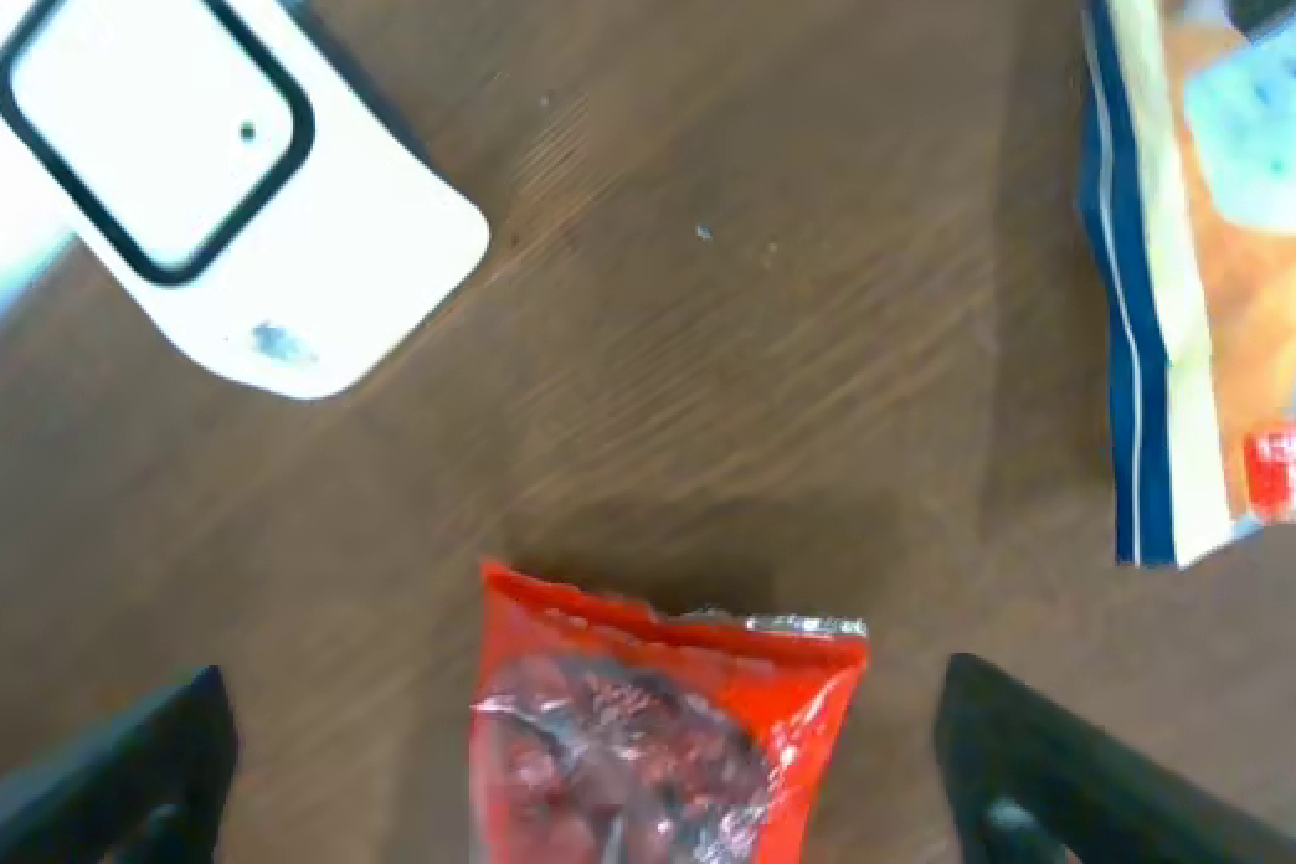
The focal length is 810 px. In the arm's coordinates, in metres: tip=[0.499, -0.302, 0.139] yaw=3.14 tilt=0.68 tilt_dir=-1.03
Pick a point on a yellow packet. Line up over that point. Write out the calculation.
Yellow packet: at (1250, 266)
Spot straight below the gripper: (784, 595)
Gap right in the picture ≈ 0.100 m
Gap up in the picture ≈ 0.072 m
Picture right, in the arm's axes = (cos(yaw), sin(yaw)) = (cos(3.14), sin(3.14)) = (-1.000, 0.002)
Picture up, in the arm's axes = (-sin(yaw), cos(yaw)) = (-0.002, -1.000)
Move = gap right · picture right + gap up · picture up = 0.100 · (-1.000, 0.002) + 0.072 · (-0.002, -1.000) = (-0.100, -0.072) m
Target = tip + move = (0.499, -0.302) + (-0.100, -0.072) = (0.399, -0.374) m
Distance to move = √((-0.100)² + (-0.072)²) = 0.123 m
Already lined up (within 0.02 m)? 0.123 ≥ 0.02, so no
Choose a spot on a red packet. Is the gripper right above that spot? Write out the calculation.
Red packet: at (669, 713)
Spot straight below the gripper: (784, 595)
Gap right in the picture ≈ -0.026 m
Gap up in the picture ≈ -0.029 m
Picture right, in the arm's axes = (cos(yaw), sin(yaw)) = (cos(3.14), sin(3.14)) = (-1.000, 0.002)
Picture up, in the arm's axes = (-sin(yaw), cos(yaw)) = (-0.002, -1.000)
Move = gap right · picture right + gap up · picture up = -0.026 · (-1.000, 0.002) + (-0.029) · (-0.002, -1.000) = (0.026, 0.029) m
Target = tip + move = (0.499, -0.302) + (0.026, 0.029) = (0.525, -0.273) m
Distance to move = √(0.026² + 0.029²) = 0.039 m
Lined up (within 0.02 m)? 0.039 ≥ 0.02, so no
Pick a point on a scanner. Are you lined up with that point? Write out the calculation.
Scanner: at (202, 182)
Spot straight below the gripper: (784, 595)
Gap right in the picture ≈ -0.147 m
Gap up in the picture ≈ 0.114 m
Picture right, in the arm's axes = (cos(yaw), sin(yaw)) = (cos(3.14), sin(3.14)) = (-1.000, 0.002)
Picture up, in the arm's axes = (-sin(yaw), cos(yaw)) = (-0.002, -1.000)
Move = gap right · picture right + gap up · picture up = -0.147 · (-1.000, 0.002) + 0.114 · (-0.002, -1.000) = (0.147, -0.114) m
Target = tip + move = (0.499, -0.302) + (0.147, -0.114) = (0.646, -0.416) m
Distance to move = √(0.147² + (-0.114)²) = 0.186 m
Lined up (within 0.02 m)? 0.186 ≥ 0.02, so no
